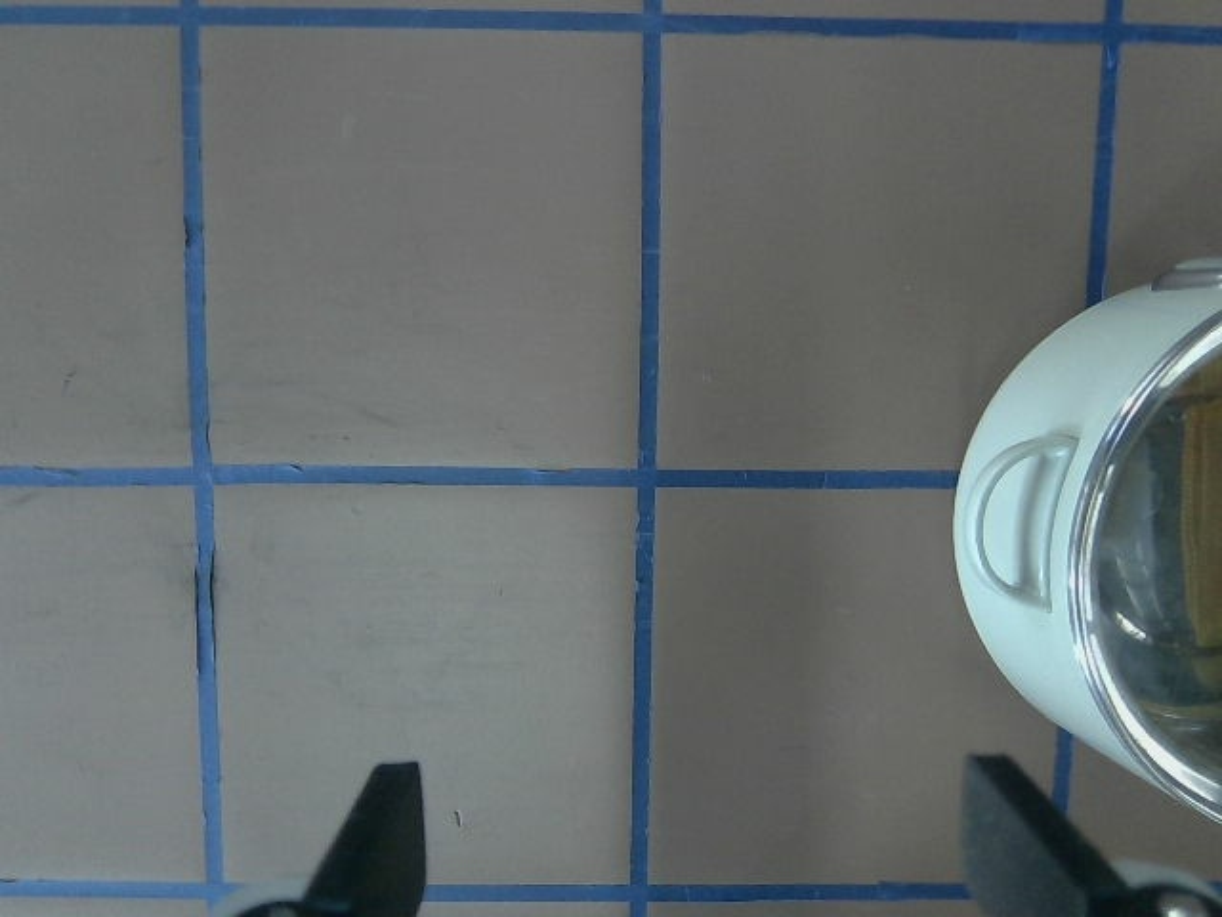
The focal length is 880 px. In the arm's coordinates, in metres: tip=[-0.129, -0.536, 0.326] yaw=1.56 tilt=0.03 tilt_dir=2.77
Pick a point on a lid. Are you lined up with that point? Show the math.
Lid: at (1148, 530)
Going straight down, the gripper lands at: (633, 519)
Gap right in the image: about 0.265 m
Gap up in the image: about -0.003 m
Image right, in the arm's axes = (cos(yaw), sin(yaw)) = (cos(1.56), sin(1.56)) = (0.011, 1.000)
Image up, in the arm's axes = (-sin(yaw), cos(yaw)) = (-1.000, 0.011)
Move = gap right * image right + gap up * image up = 0.265 * (0.011, 1.000) + (-0.003) * (-1.000, 0.011) = (0.006, 0.265) m
Goal = tip + move = (-0.129, -0.536) + (0.006, 0.265) = (-0.123, -0.271) m
Distance to move = sqrt(0.006^2 + 0.265^2) = 0.265 m
Lined up (within 0.02 m)? 0.265 >= 0.02, so no
